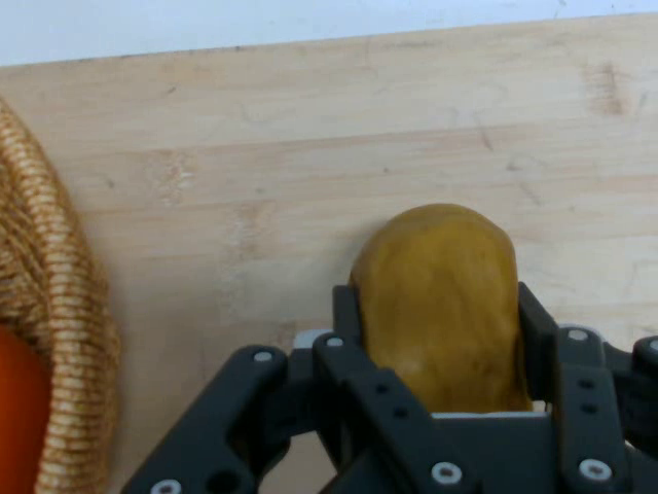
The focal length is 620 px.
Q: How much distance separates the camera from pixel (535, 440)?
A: 111 mm, roughly.
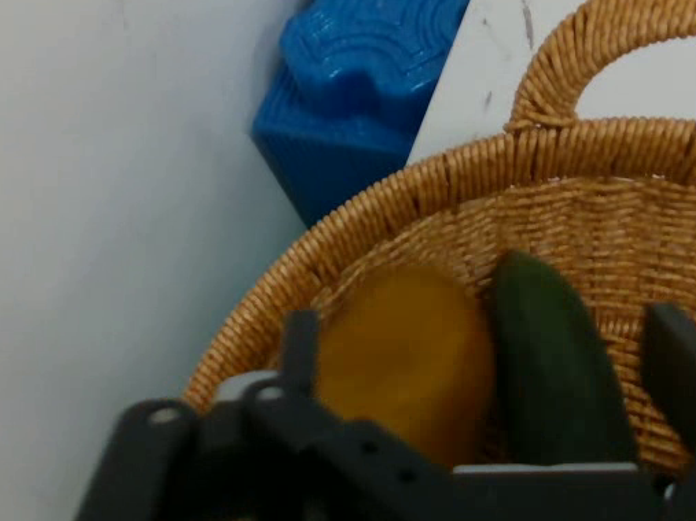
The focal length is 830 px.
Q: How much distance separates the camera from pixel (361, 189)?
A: 572 mm, roughly.
